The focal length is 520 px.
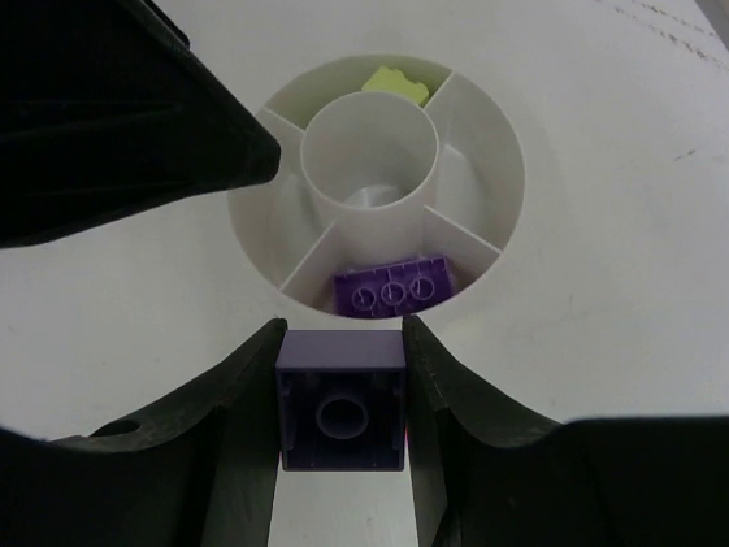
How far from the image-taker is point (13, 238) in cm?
10.7

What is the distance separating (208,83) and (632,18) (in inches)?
14.82

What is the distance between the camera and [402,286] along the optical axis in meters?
0.275

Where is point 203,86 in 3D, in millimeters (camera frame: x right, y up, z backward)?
(-39, 45, -121)

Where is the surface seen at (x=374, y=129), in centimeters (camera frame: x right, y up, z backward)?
(0.5, 7.3, -25.7)

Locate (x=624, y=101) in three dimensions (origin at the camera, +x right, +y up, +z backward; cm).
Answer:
(18.2, 12.0, -35.5)

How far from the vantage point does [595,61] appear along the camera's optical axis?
1.203 ft

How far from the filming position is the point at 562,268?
0.324 metres

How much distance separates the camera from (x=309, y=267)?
0.250 meters

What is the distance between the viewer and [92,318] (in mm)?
343

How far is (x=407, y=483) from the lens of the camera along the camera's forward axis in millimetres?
295

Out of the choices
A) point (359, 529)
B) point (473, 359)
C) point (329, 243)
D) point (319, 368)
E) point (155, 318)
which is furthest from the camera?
point (155, 318)

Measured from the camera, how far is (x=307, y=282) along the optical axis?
255mm

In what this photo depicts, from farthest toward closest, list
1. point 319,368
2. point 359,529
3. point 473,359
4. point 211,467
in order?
point 473,359
point 359,529
point 319,368
point 211,467

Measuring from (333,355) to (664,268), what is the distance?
27.4 centimetres

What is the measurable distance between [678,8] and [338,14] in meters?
0.257

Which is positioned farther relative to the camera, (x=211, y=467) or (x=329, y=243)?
(x=329, y=243)

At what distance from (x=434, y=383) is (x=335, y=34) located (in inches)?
14.46

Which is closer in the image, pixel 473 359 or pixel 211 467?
pixel 211 467

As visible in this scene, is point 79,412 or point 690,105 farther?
point 690,105

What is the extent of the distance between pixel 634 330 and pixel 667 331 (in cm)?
1.9

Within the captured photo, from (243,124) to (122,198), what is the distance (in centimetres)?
3.6

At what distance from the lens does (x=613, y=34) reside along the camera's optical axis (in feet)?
1.223
